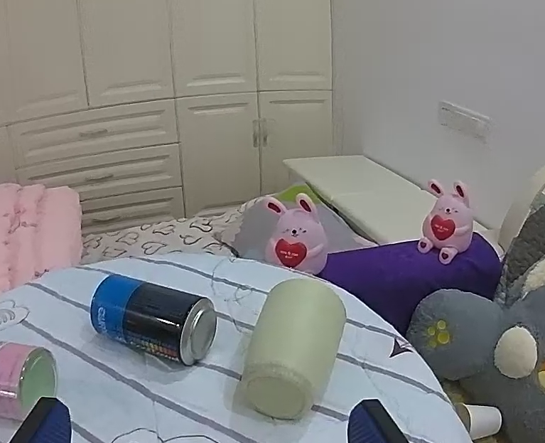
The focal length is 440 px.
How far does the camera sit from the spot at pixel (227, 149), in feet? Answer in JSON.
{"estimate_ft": 7.0}
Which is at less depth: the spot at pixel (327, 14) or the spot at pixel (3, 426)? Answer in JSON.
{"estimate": "spot at pixel (3, 426)"}
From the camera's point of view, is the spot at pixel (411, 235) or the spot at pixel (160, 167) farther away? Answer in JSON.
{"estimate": "spot at pixel (160, 167)"}
